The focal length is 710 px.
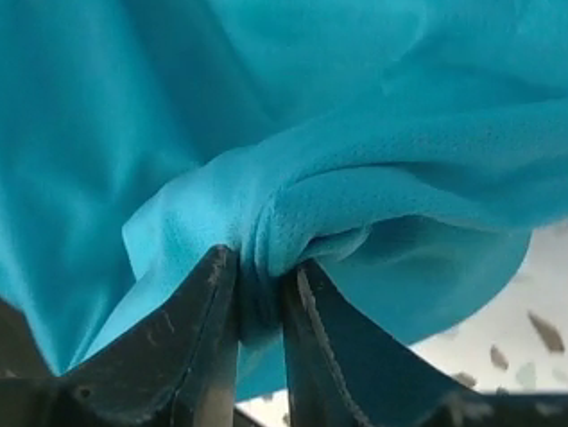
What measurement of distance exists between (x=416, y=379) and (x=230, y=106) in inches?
7.71

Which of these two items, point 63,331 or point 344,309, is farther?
point 63,331

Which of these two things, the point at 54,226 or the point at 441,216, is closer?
the point at 441,216

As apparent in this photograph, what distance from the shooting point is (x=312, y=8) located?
0.243 metres

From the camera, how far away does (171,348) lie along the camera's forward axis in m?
0.089

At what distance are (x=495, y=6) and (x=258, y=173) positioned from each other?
0.106 meters

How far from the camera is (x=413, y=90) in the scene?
21.5 centimetres

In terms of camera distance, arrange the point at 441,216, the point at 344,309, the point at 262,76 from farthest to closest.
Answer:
the point at 262,76, the point at 441,216, the point at 344,309

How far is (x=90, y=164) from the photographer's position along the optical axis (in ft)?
0.740

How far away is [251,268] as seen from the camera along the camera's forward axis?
135mm

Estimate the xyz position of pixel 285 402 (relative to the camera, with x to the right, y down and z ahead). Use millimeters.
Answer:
(1, 98, 372)

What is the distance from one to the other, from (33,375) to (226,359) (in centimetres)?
45.7

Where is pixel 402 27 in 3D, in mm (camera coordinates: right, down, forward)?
(38, -60, 227)

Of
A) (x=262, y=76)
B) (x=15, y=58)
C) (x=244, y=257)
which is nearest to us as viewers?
(x=244, y=257)

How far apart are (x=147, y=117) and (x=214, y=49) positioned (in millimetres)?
49

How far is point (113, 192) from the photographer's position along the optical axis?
222 mm

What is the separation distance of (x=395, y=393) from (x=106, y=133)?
178 millimetres

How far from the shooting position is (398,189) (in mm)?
154

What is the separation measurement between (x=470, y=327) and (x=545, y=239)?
52 mm

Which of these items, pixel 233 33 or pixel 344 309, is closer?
pixel 344 309

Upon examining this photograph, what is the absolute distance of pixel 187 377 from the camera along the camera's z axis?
0.079m

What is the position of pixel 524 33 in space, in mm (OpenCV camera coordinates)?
(72, -54, 210)

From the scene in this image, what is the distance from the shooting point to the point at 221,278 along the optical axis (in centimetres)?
11.9
